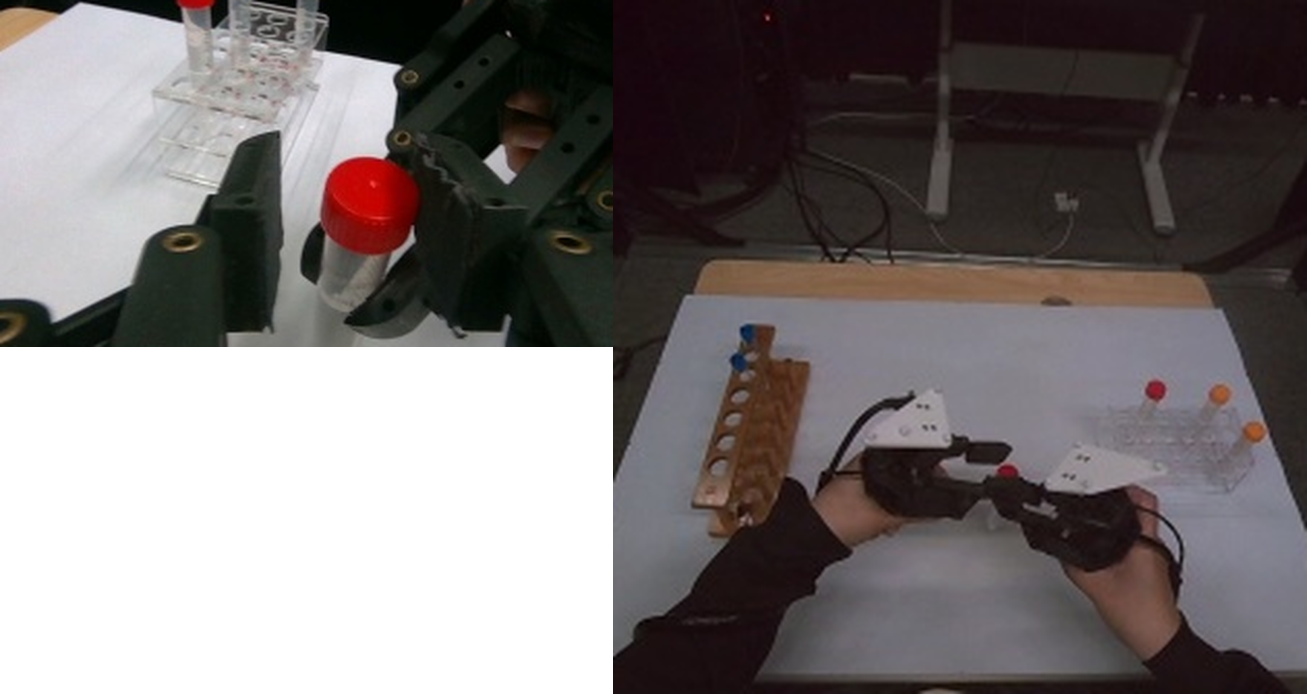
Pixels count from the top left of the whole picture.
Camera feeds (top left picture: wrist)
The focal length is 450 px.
Is the red cap at pixel x=370, y=207 farther from the camera than the surface at x=180, y=201, or is it the other way around?
surface at x=180, y=201

From this vantage point, how far off is the surface at x=494, y=85 (centimetres)? Roughly is fine. Digits only.
14

Compute the depth of the surface at x=201, y=168 in camera coordinates. I need it in centimetres. Roughly is fine. Digits only.
33

distance camera the surface at x=332, y=261
I need it in centimetres. Roughly is fine. Digits only.
11

Compare the depth of the surface at x=541, y=294 and the surface at x=351, y=172. Which is farther?
surface at x=351, y=172

